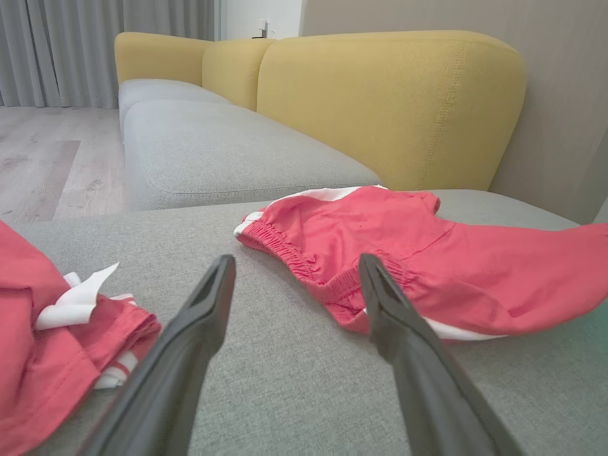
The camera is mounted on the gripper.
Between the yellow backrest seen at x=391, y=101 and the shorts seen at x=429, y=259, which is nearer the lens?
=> the shorts
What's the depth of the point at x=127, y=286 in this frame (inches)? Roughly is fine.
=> approximately 9 in
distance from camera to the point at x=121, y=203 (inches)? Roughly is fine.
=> approximately 46 in
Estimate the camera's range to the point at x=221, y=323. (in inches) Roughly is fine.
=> approximately 3 in
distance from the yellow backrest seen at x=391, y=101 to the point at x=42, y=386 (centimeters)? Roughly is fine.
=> approximately 84 cm
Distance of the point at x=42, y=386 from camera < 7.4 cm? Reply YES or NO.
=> NO
